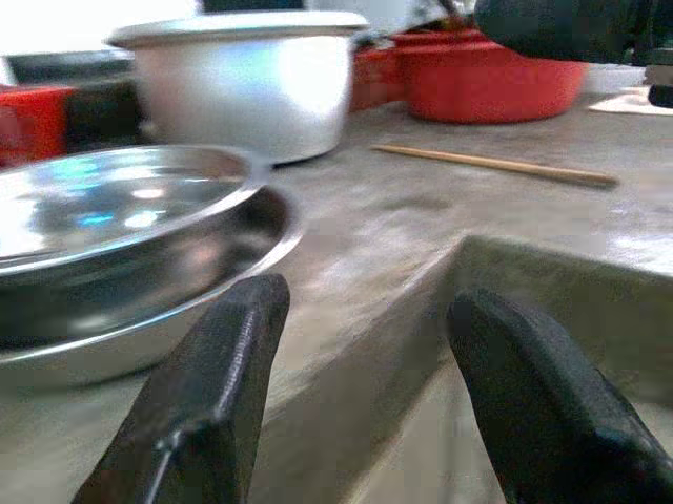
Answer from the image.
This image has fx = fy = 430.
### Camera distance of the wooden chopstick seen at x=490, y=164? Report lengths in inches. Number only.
14.5

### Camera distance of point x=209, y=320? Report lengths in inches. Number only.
2.9

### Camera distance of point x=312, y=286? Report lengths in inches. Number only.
8.3

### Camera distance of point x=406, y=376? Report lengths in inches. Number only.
9.1

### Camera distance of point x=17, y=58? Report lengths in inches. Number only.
21.2

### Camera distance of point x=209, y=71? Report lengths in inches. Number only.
13.6

